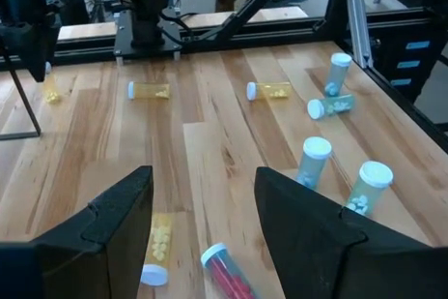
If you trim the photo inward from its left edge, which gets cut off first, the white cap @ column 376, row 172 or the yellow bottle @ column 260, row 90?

the yellow bottle

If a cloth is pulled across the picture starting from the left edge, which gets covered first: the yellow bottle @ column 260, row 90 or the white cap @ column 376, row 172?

the yellow bottle

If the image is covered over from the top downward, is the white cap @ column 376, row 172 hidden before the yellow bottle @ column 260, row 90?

no

